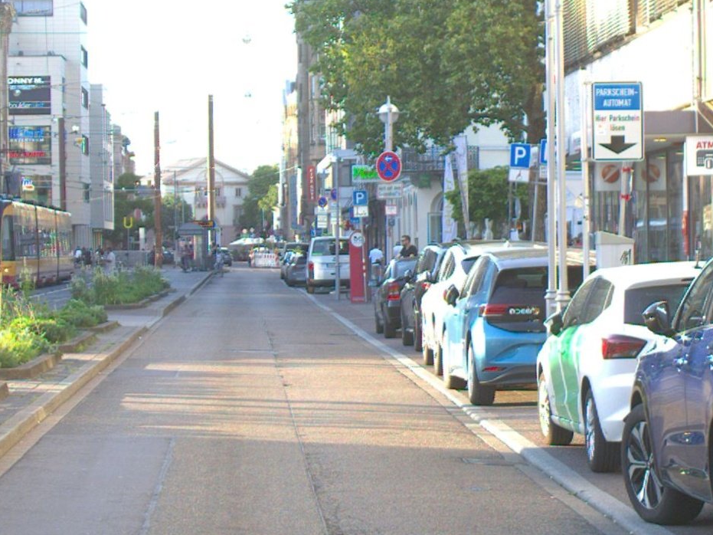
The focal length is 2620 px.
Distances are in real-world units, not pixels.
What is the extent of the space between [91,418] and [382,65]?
45.5 meters

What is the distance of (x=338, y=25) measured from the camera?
244ft

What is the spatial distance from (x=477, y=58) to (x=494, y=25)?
111 centimetres

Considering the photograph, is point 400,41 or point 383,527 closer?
point 383,527

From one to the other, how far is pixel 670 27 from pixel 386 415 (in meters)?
19.4

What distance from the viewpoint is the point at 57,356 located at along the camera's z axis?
32772 mm

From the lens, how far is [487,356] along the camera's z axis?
26.8 m

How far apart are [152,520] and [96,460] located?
166 inches

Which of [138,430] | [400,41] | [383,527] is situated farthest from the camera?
[400,41]

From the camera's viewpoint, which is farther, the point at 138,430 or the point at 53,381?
the point at 53,381

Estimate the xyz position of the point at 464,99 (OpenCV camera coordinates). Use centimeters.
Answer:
(282, -438, 6884)

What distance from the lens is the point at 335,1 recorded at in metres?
76.2

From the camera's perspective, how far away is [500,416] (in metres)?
25.2

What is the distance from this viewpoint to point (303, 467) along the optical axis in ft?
64.1

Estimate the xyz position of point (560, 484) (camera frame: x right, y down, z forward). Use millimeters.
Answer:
(1435, 1517, 18572)

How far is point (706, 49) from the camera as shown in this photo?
40.2 metres

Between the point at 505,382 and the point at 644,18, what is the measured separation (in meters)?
20.6

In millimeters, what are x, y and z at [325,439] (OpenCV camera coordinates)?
(-265, 1449, 22288)

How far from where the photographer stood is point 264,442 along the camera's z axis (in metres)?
21.8

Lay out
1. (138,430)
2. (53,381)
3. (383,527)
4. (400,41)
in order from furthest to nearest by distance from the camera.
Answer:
(400,41) > (53,381) > (138,430) > (383,527)

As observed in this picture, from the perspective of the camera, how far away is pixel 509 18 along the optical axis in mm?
67966

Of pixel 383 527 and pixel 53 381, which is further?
pixel 53 381

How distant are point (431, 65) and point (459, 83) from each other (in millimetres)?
895
